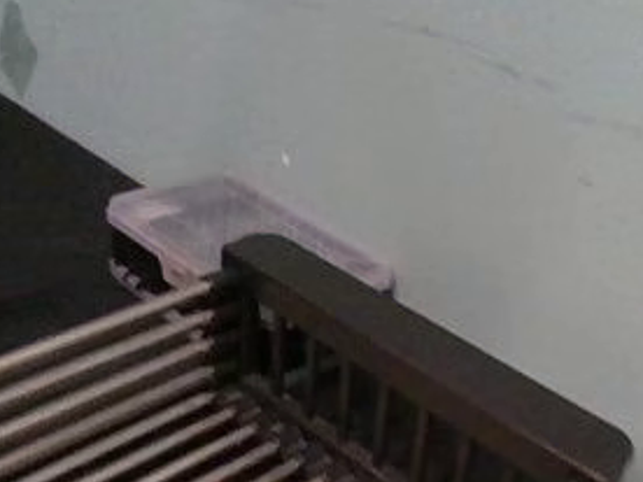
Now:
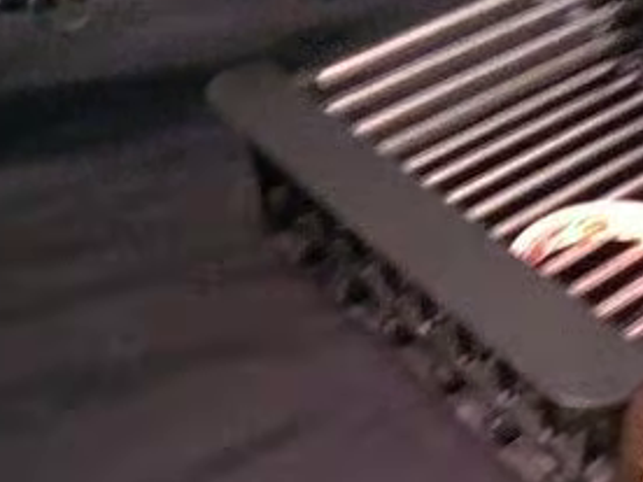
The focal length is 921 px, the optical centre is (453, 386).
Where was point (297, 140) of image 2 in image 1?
out of view
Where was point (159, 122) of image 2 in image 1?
out of view
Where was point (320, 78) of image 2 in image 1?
out of view
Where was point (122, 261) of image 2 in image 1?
out of view
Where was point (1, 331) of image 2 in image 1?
out of view
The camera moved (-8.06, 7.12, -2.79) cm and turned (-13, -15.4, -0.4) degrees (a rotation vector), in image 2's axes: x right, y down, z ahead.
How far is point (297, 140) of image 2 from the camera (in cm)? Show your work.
In image 1: out of view, so can't triangulate
Depth by eye ≈ 32.5 cm
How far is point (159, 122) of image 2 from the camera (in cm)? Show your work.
In image 1: out of view, so can't triangulate
Depth by eye ≈ 49.6 cm
